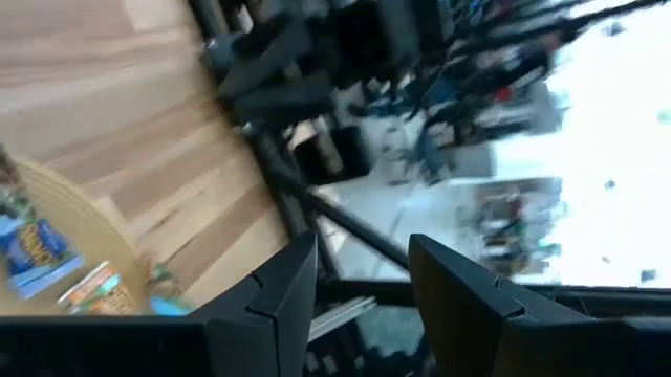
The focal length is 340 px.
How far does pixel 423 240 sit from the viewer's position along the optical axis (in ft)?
0.316

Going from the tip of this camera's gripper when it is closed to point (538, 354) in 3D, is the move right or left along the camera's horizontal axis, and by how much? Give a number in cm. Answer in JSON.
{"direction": "right", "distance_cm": 1.9}

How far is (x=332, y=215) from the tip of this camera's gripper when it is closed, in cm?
40.5

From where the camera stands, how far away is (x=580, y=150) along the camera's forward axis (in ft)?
11.274

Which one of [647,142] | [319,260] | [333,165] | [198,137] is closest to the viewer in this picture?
[333,165]

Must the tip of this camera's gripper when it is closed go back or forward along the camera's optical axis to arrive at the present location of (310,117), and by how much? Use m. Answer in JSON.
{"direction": "forward", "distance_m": 0.142}

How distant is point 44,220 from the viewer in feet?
0.816

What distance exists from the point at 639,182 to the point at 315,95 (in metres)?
4.320

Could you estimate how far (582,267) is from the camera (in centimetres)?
369.1

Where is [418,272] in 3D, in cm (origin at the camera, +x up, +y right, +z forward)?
(-2.3, 2.2, 9.4)

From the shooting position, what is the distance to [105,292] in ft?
0.952

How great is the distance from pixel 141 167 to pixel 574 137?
405.7 cm

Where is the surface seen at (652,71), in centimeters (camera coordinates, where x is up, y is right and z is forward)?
(107.6, 282.9, 302.6)

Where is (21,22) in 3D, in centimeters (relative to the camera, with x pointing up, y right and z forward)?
(13.2, -24.8, 26.5)

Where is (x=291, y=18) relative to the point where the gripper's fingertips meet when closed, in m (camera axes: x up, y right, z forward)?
(0.138, -0.042, 0.122)

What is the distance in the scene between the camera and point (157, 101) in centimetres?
36.2

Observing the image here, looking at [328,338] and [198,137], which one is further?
[328,338]

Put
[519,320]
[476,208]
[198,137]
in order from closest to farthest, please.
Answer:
[519,320] < [198,137] < [476,208]

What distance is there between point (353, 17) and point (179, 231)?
0.932 ft

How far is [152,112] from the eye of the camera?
1.168ft

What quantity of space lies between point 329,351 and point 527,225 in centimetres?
385.9

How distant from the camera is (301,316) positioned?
8.1 centimetres

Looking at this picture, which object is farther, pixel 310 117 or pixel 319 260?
pixel 319 260

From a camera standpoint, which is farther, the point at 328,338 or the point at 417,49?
the point at 328,338

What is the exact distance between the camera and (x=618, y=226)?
11.464 feet

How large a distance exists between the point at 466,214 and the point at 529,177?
0.814 metres

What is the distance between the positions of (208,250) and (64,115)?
197 mm
